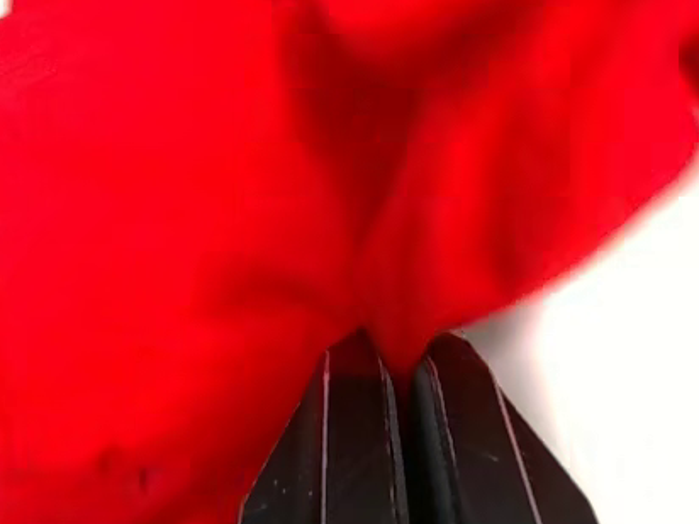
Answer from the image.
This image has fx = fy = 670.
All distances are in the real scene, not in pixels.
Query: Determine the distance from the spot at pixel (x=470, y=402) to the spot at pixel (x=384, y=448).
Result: 0.4 inches
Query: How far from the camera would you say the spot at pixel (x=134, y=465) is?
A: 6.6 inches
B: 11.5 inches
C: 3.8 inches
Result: C
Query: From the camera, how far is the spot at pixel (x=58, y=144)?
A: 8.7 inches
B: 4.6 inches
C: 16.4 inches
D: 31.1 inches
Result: B
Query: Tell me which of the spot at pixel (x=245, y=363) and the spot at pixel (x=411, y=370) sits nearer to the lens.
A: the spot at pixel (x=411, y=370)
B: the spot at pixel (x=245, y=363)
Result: A
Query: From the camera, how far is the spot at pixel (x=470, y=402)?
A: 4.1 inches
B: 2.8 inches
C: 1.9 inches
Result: B
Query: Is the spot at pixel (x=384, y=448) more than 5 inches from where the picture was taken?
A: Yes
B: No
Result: B
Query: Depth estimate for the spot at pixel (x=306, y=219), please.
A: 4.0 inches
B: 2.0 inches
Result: A
